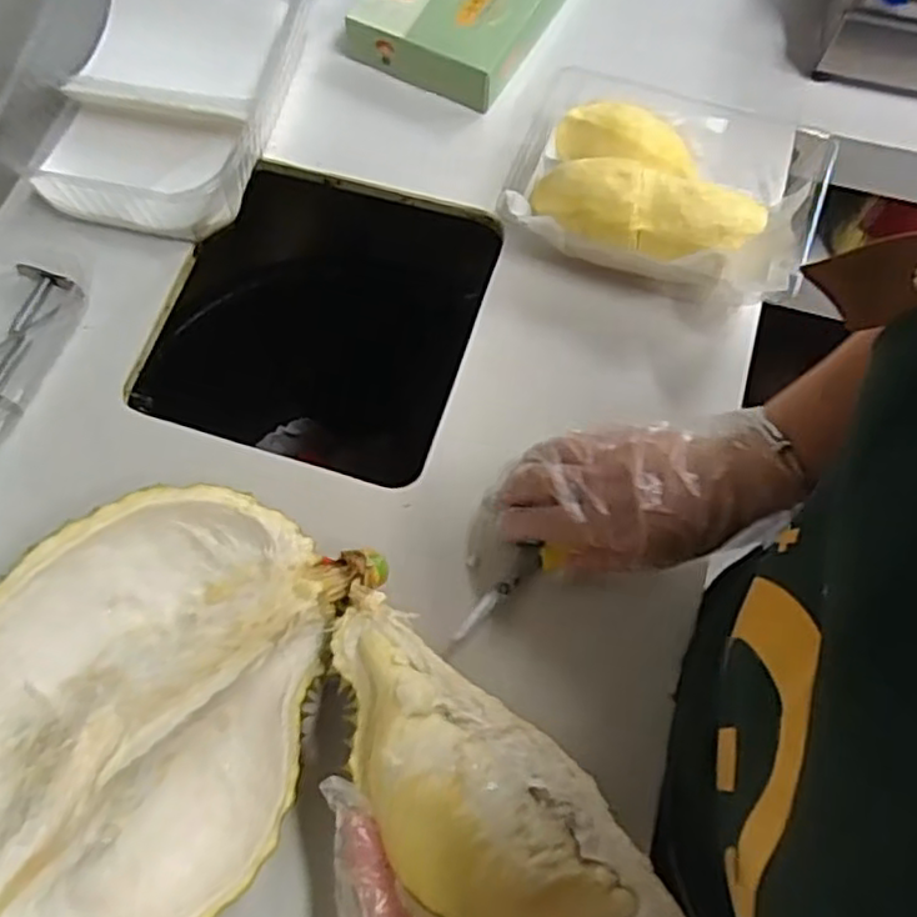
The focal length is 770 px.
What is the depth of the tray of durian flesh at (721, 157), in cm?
59.1
